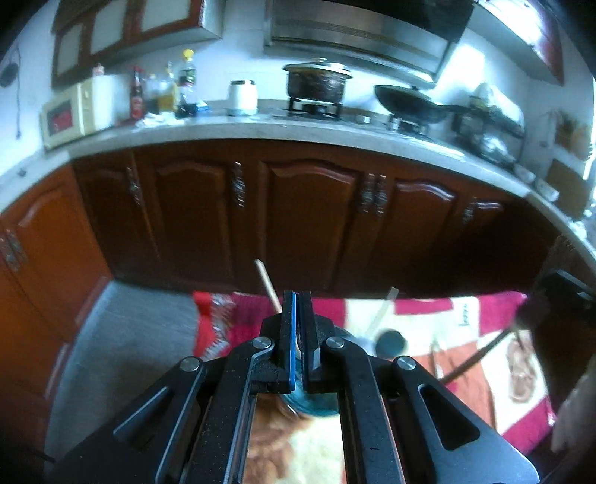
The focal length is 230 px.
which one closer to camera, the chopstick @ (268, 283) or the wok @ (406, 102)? chopstick
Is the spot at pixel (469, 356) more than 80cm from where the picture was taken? No
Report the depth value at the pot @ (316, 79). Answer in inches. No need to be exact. 24
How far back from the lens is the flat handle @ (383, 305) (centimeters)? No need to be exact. 40
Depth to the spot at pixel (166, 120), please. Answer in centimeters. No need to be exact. 62
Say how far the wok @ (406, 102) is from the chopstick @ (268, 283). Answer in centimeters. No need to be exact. 83
